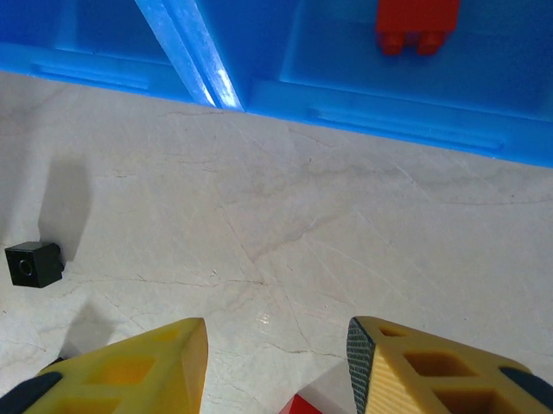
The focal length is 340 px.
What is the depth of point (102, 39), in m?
0.220
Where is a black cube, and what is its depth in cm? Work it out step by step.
Position in the image: (32, 263)
Edge pixels: (30, 241), (41, 287)
Apparent size = √((41 - 30)² + (287 - 241)²) = 47 px
True size ≈ 3.8 cm
Distance = focal length × true size / apparent size = 340 × 3.8 / 47 = 27.5 cm
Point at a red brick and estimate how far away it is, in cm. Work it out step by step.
Position in the image: (415, 22)
Edge pixels: (376, 27), (455, 27)
Apparent size = 455 - 376 = 79 px
True size ≈ 3.2 cm
Distance = focal length × true size / apparent size = 340 × 3.2 / 79 = 13.8 cm
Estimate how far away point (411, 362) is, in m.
0.070
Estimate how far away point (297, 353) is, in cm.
23.2
